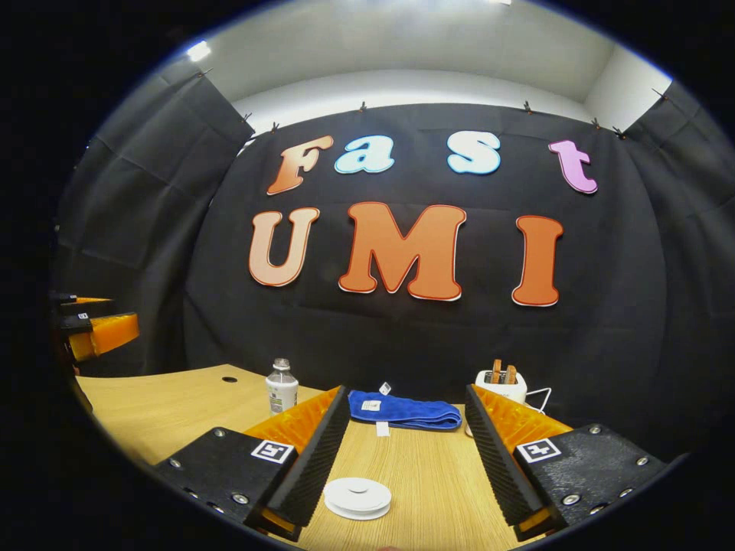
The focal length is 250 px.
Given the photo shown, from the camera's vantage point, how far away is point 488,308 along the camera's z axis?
0.59 m

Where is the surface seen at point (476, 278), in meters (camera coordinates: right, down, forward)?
(0.293, 0.010, 0.609)

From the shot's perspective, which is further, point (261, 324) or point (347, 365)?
point (261, 324)

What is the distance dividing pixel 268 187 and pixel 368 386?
934mm

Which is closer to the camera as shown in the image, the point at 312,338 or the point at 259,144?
the point at 312,338

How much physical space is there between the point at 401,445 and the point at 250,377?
0.60 m

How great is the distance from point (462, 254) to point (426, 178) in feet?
1.03

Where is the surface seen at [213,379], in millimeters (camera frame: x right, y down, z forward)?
(-540, 385, 633)

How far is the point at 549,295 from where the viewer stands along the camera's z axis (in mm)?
526

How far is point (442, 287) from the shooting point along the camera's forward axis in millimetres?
635

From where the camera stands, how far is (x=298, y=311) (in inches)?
29.73

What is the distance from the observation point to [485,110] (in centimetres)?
72.2

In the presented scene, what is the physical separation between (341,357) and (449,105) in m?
1.20

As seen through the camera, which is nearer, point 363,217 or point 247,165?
point 363,217

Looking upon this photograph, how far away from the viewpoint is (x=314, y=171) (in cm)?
85.9

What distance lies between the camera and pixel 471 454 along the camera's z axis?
12.88 inches

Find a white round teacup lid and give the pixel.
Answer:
(358, 497)

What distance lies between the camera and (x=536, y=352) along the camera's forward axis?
0.53 meters
